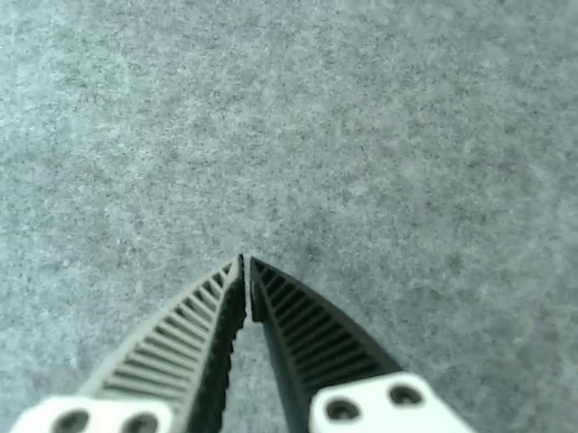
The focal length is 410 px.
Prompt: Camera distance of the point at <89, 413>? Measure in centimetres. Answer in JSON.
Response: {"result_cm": 7.1}

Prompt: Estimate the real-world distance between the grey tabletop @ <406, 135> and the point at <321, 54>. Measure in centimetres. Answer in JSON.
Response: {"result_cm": 5.1}

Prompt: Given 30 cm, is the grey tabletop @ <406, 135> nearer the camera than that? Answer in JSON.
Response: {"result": true}

